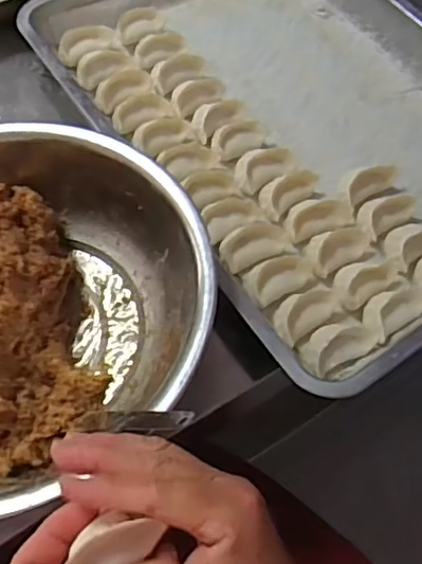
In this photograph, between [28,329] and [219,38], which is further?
[219,38]

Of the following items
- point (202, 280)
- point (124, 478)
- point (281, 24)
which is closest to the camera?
point (124, 478)

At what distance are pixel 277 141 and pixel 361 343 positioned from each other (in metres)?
0.216

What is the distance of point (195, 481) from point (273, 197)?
0.285 meters

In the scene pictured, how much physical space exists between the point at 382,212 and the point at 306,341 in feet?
0.442

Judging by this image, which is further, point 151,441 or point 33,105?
point 33,105

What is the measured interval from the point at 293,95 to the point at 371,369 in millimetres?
311

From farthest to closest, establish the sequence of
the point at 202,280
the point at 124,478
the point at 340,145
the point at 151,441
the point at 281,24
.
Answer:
the point at 281,24, the point at 340,145, the point at 202,280, the point at 151,441, the point at 124,478

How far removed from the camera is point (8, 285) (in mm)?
419

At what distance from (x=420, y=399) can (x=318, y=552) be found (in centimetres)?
123.4

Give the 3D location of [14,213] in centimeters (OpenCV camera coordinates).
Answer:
(-14.4, -5.1, 46.0)

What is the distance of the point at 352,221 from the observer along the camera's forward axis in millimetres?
518

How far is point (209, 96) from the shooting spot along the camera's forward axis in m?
0.576

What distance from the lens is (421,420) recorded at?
1.606m

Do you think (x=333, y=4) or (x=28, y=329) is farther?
(x=333, y=4)

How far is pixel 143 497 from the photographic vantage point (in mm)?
277

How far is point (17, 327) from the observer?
0.415m

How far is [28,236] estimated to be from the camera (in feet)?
1.532

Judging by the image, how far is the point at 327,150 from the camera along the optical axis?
0.570 m

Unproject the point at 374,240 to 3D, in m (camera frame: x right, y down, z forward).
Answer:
(0.138, -0.035, 0.504)

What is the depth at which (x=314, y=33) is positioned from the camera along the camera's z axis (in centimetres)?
63.6

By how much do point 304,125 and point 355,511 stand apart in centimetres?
119.8

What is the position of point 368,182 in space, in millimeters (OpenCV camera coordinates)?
(139, -88, 527)
